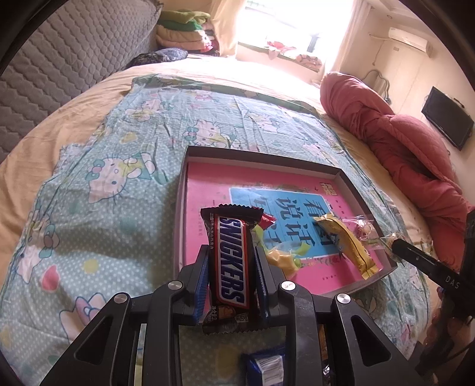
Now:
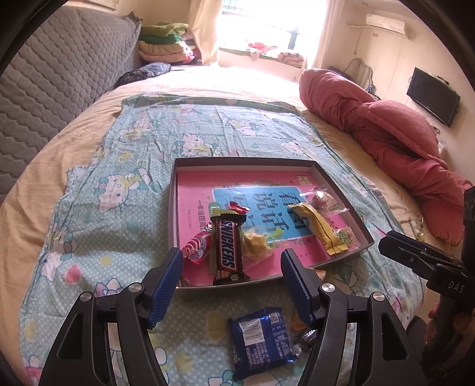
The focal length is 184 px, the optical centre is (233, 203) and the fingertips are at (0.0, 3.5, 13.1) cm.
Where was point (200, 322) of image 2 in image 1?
[208, 357]
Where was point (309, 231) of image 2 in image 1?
[337, 249]
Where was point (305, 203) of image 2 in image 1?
[332, 216]
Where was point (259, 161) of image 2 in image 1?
[281, 161]
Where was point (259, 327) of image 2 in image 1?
[281, 366]
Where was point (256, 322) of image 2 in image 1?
[278, 360]
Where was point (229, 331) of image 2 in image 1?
[243, 367]
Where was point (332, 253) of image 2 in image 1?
[366, 277]
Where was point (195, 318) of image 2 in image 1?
[202, 353]
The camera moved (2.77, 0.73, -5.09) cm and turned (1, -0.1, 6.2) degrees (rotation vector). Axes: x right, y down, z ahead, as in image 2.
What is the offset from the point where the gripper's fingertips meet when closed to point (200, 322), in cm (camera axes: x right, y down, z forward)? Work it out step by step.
Same point in image 1: (208, 357)
Lens distortion: too large to triangulate
Depth ≈ 15.9 cm
Right of the camera ≈ -3.5 cm
Down from the camera ≈ 12.3 cm
From the fingertips = (right, down, depth) - fingertips = (-3.5, 12.3, 15.9) - (0.0, 3.5, 13.1) = (-3.5, 8.8, 2.8) cm
Between the fingers? no
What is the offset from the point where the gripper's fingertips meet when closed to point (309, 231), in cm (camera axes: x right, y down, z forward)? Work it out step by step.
Same point in image 1: (337, 249)
Lens distortion: too large to triangulate
Depth ≈ 27.1 cm
Right of the camera ≈ 12.0 cm
Down from the camera ≈ 4.3 cm
From the fingertips = (right, down, depth) - fingertips = (12.0, 4.3, 27.1) - (0.0, 3.5, 13.1) = (12.0, 0.8, 14.0) cm
Between the fingers? no
